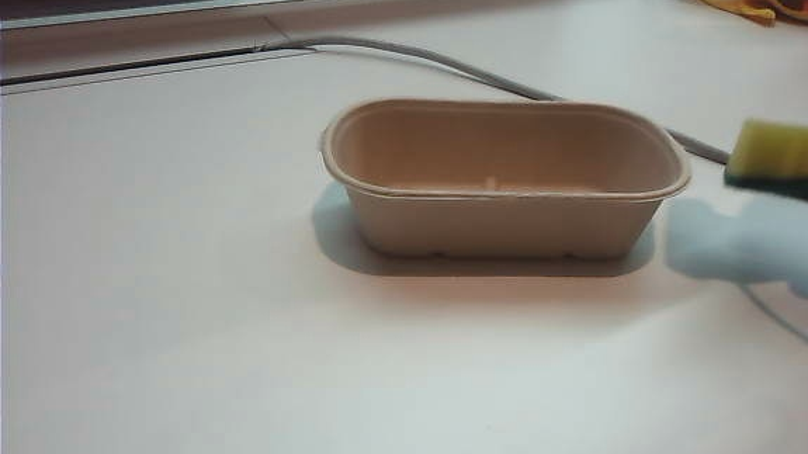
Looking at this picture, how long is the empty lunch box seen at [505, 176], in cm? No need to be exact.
Somewhere around 17 cm.
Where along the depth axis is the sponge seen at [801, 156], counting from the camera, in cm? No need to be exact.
It's about 30 cm away.
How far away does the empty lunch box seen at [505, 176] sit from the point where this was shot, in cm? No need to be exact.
I'd say 38 cm.
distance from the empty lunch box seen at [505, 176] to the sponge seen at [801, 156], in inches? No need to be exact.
Close to 6 in.
